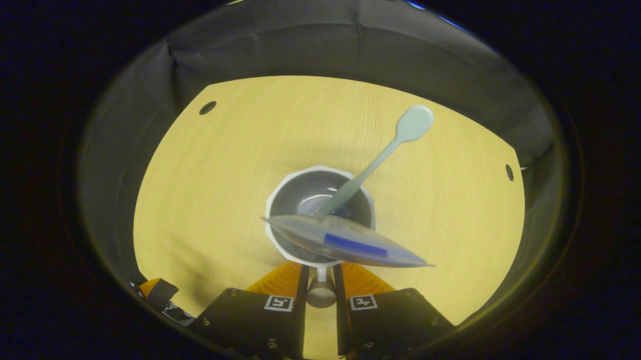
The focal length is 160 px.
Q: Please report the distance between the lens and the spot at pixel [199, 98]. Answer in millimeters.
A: 304 millimeters
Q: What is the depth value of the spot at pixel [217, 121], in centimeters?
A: 25.6 centimeters
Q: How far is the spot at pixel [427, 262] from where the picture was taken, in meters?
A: 0.166 meters
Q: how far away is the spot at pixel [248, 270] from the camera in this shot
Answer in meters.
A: 0.170 meters
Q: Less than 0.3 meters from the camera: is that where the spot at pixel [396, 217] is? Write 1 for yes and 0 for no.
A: 1
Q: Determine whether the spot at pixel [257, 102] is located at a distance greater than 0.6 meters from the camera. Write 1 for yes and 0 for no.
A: 0
